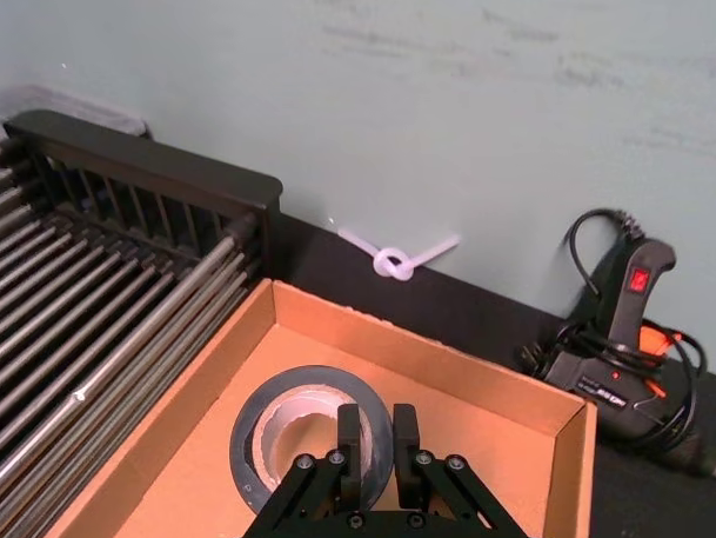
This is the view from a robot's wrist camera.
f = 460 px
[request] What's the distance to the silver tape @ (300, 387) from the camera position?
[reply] Relative to the camera, the silver tape @ (300, 387) sits at a depth of 0.188m.
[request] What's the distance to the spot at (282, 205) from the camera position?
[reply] Relative to the camera, the spot at (282, 205) sits at a depth of 0.408m.
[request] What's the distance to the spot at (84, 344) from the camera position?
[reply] Relative to the camera, the spot at (84, 344) sits at a depth of 0.288m.
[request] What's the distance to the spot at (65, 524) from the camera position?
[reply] Relative to the camera, the spot at (65, 524) sits at a depth of 0.185m.
